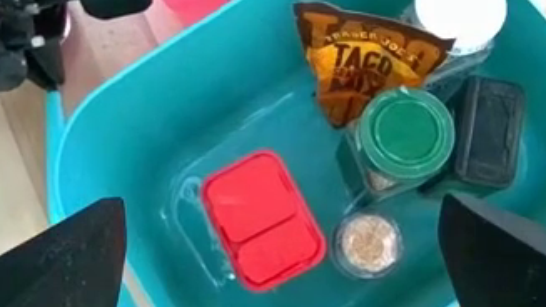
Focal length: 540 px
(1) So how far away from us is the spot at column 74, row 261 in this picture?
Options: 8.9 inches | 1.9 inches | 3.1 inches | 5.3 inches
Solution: 3.1 inches
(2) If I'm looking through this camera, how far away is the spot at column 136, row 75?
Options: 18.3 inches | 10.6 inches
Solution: 10.6 inches
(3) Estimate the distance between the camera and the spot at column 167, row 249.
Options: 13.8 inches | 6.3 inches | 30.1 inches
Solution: 13.8 inches
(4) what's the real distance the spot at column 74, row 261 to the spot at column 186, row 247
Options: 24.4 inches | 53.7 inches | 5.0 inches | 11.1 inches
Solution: 11.1 inches
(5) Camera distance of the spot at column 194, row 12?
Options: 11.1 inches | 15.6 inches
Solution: 15.6 inches
